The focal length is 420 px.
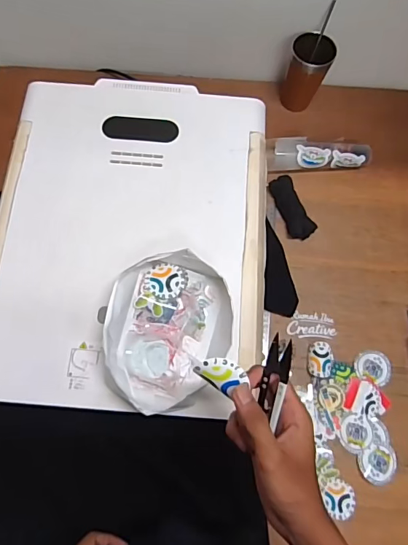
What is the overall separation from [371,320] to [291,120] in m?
0.450

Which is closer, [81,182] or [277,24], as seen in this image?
[81,182]

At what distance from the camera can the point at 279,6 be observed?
0.871 meters

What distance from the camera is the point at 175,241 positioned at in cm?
61.5

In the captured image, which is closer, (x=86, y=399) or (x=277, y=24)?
(x=86, y=399)

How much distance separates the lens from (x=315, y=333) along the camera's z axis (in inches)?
30.40

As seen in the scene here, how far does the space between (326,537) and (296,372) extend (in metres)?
0.375

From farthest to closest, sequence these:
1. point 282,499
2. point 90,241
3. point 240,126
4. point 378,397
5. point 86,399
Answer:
point 378,397 > point 240,126 > point 90,241 > point 86,399 > point 282,499

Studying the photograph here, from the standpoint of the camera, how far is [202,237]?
621mm

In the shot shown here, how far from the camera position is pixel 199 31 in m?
0.946

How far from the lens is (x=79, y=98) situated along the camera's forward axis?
0.669m

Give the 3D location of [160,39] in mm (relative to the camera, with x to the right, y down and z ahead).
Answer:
(-105, -558, 966)

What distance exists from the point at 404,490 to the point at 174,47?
0.991 m

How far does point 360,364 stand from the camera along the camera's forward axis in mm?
756

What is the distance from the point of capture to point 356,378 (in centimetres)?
74.6

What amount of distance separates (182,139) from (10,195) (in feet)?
0.922

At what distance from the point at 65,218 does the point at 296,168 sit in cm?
46.2

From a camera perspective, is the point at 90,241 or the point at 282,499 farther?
the point at 90,241

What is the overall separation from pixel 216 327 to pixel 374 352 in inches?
13.35

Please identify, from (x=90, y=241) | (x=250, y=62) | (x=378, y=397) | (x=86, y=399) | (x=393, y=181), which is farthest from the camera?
(x=250, y=62)

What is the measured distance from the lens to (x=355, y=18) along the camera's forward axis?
846mm

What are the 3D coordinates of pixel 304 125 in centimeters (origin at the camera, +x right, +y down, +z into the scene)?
(21.9, -32.4, 91.2)

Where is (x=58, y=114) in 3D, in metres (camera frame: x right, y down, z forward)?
(-0.238, -0.257, 0.659)
